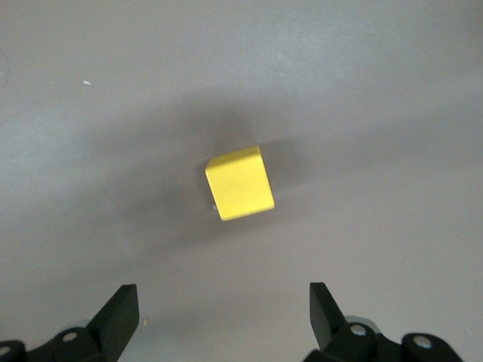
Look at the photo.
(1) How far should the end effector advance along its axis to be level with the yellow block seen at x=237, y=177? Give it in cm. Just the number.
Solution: 9.8
